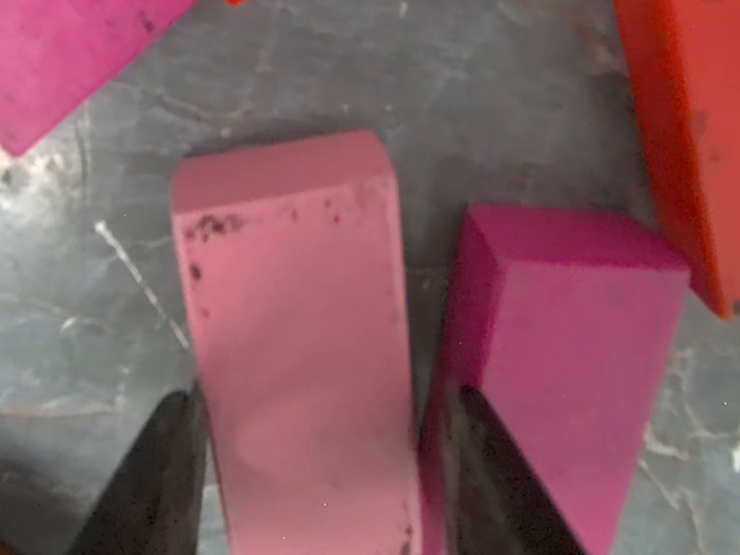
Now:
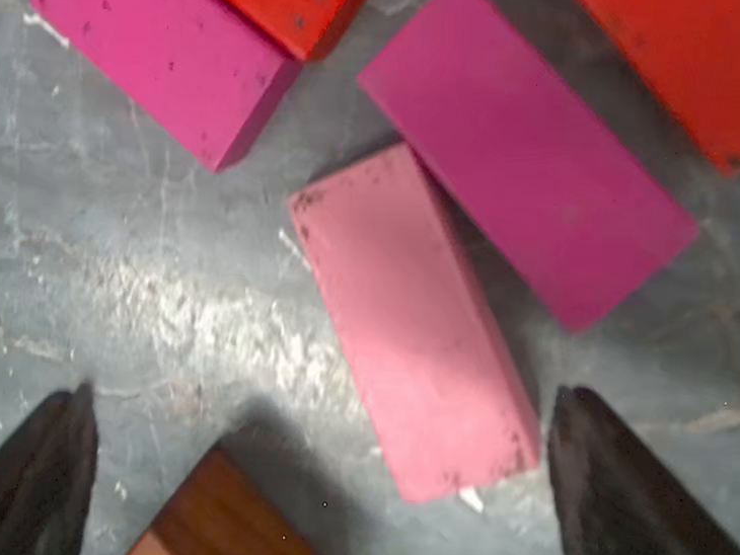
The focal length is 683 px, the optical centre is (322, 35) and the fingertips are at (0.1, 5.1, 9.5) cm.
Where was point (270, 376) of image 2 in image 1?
[43, 412]
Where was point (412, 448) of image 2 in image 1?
[272, 537]
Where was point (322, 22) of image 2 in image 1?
out of view
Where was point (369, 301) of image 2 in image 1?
[272, 372]
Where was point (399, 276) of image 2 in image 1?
[325, 348]
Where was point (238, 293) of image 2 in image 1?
[6, 304]
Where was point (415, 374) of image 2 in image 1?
[306, 460]
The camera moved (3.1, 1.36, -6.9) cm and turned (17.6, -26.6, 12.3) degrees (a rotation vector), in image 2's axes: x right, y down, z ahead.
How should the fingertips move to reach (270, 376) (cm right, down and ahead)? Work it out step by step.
Match in image 1: (43, 412)
Lens distortion: small
With the camera's turn undone = (43, 412) rotated by (-17.6, 26.6, -12.3) degrees = (475, 749)
Disparity in y = 749 - 376 = 373 px
Pixels from centre = 749 - 35 = 714 px
Depth = (focal length × move down - pixels from centre × move ahead) / disparity = (683 × 1.36 - 714 × (-6.9)) / 373 = (928.88 - (-4926.6)) / 373 = 5855.48 / 373 = 15.7 cm
Right of the camera ≈ -1.2 cm
Down from the camera ≈ 7.3 cm
From the fingertips = (right, down, depth) - fingertips = (-1.2, 7.3, 15.7) - (0.1, 5.1, 9.5) = (-1.3, 2.2, 6.2) cm
Between the fingers? no
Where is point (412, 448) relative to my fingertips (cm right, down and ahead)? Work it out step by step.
Match in image 1: (272, 537)
Lens distortion: small
With the camera's turn undone = (272, 537) rotated by (-17.6, 26.6, -12.3) degrees = (866, 1058)
Disparity in y = 1058 - 448 = 610 px
Pixels from centre = 1058 - 35 = 1023 px
Depth = (focal length × move down - pixels from centre × move ahead) / disparity = (683 × 1.36 - 1023 × (-6.9)) / 610 = (928.88 - (-7058.7)) / 610 = 7987.58 / 610 = 13.1 cm
Right of the camera ≈ 1.7 cm
Down from the camera ≈ 7.4 cm
From the fingertips = (right, down, depth) - fingertips = (1.7, 7.4, 13.1) - (0.1, 5.1, 9.5) = (1.6, 2.3, 3.6) cm
Between the fingers? no
